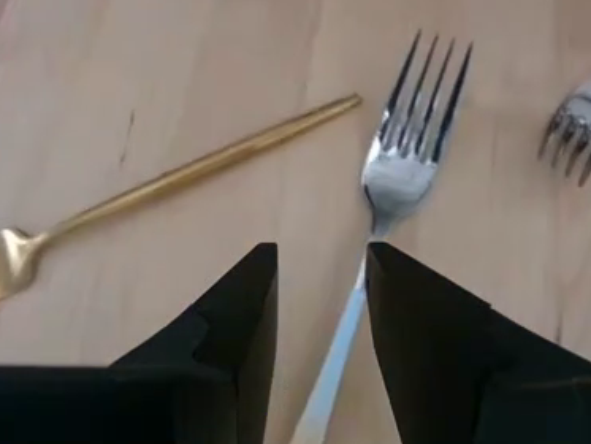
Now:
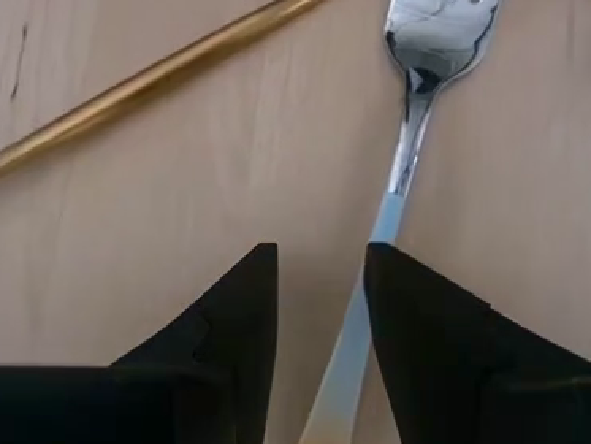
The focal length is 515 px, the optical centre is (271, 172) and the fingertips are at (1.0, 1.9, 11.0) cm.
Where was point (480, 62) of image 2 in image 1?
[423, 204]
